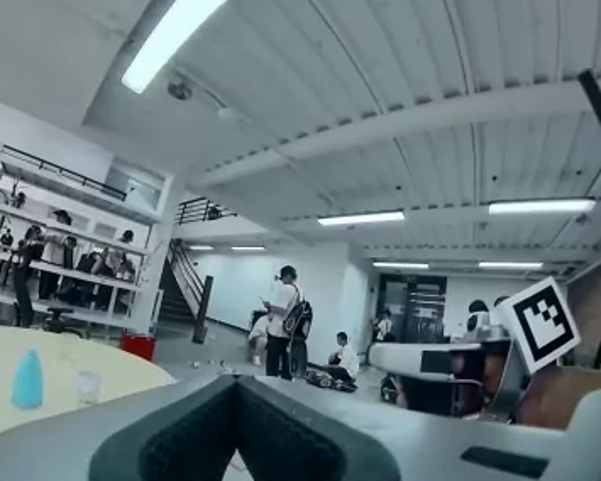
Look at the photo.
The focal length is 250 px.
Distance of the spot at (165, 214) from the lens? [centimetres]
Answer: Around 303.2 cm.
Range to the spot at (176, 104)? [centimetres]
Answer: Close to 220.9 cm.
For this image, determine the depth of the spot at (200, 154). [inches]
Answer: I'd say 123.0 in.
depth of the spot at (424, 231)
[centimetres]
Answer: 463.0 cm.
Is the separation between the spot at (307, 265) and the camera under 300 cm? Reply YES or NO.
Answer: NO
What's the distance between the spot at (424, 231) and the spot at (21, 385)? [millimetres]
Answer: It comes to 5208 mm.
